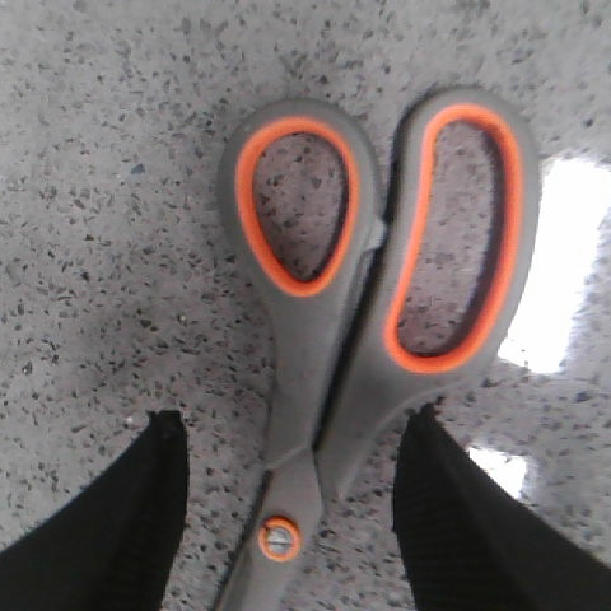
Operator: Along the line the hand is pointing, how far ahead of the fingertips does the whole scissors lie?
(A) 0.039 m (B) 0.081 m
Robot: A
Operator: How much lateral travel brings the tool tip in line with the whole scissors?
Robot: 0.008 m right
